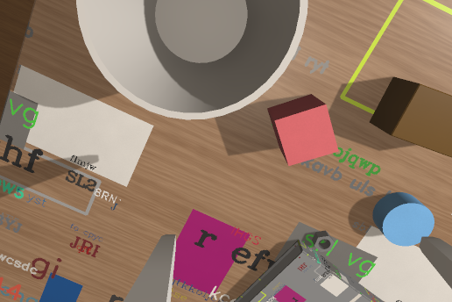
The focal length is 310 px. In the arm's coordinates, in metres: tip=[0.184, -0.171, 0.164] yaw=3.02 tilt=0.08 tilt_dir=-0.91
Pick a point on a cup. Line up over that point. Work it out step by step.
Cup: pixel (192, 5)
Spot straight below the gripper: (254, 124)
Error right in the picture ≈ -0.044 m
Error up in the picture ≈ 0.077 m
Picture right, in the arm's axes = (cos(yaw), sin(yaw)) = (cos(3.02), sin(3.02)) = (-0.993, 0.121)
Picture up, in the arm's axes = (-sin(yaw), cos(yaw)) = (-0.121, -0.993)
Move = error right × picture right + error up × picture up = -0.044 × (-0.993, 0.121) + 0.077 × (-0.121, -0.993) = (0.034, -0.082) m
Target = tip + move = (0.184, -0.171) + (0.034, -0.082) = (0.218, -0.253) m
Length of the move = √(0.034² + (-0.082)²) = 0.089 m
Lined up to begin with (within 0.02 m)? 0.089 ≥ 0.02, so no
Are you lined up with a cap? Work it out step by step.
Cap: pixel (403, 219)
Spot straight below the gripper: (254, 124)
Error right in the picture ≈ 0.101 m
Error up in the picture ≈ -0.060 m
Picture right, in the arm's axes = (cos(yaw), sin(yaw)) = (cos(3.02), sin(3.02)) = (-0.993, 0.121)
Picture up, in the arm's axes = (-sin(yaw), cos(yaw)) = (-0.121, -0.993)
Move = error right × picture right + error up × picture up = 0.101 × (-0.993, 0.121) + (-0.060) × (-0.121, -0.993) = (-0.093, 0.072) m
Target = tip + move = (0.184, -0.171) + (-0.093, 0.072) = (0.091, -0.099) m
Length of the move = √((-0.093)² + 0.072²) = 0.118 m
Lined up (within 0.02 m)? 0.118 ≥ 0.02, so no
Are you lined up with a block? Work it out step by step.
Block: pixel (303, 129)
Spot straight below the gripper: (254, 124)
Error right in the picture ≈ 0.024 m
Error up in the picture ≈ 0.007 m
Picture right, in the arm's axes = (cos(yaw), sin(yaw)) = (cos(3.02), sin(3.02)) = (-0.993, 0.121)
Picture up, in the arm's axes = (-sin(yaw), cos(yaw)) = (-0.121, -0.993)
Move = error right × picture right + error up × picture up = 0.024 × (-0.993, 0.121) + 0.007 × (-0.121, -0.993) = (-0.025, -0.004) m
Target = tip + move = (0.184, -0.171) + (-0.025, -0.004) = (0.159, -0.175) m
Length of the move = √((-0.025)² + (-0.004)²) = 0.025 m
Lined up (within 0.02 m)? 0.025 ≥ 0.02, so no
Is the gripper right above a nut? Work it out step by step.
Nut: pixel (325, 245)
Spot straight below the gripper: (254, 124)
Error right in the picture ≈ 0.057 m
Error up in the picture ≈ -0.092 m
Picture right, in the arm's axes = (cos(yaw), sin(yaw)) = (cos(3.02), sin(3.02)) = (-0.993, 0.121)
Picture up, in the arm's axes = (-sin(yaw), cos(yaw)) = (-0.121, -0.993)
Move = error right × picture right + error up × picture up = 0.057 × (-0.993, 0.121) + (-0.092) × (-0.121, -0.993) = (-0.045, 0.098) m
Target = tip + move = (0.184, -0.171) + (-0.045, 0.098) = (0.139, -0.073) m
Length of the move = √((-0.045)² + 0.098²) = 0.108 m
Lined up (within 0.02 m)? 0.108 ≥ 0.02, so no
